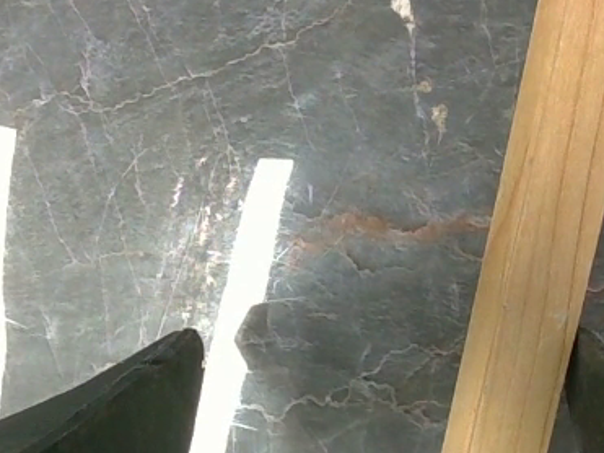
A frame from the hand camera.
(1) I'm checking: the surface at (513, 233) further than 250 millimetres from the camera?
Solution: No
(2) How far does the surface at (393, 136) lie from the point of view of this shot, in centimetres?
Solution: 15.6
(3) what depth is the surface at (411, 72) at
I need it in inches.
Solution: 6.1
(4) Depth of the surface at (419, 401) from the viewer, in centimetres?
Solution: 15.7
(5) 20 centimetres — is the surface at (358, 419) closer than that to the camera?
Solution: Yes
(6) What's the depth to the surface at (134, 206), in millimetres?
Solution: 176
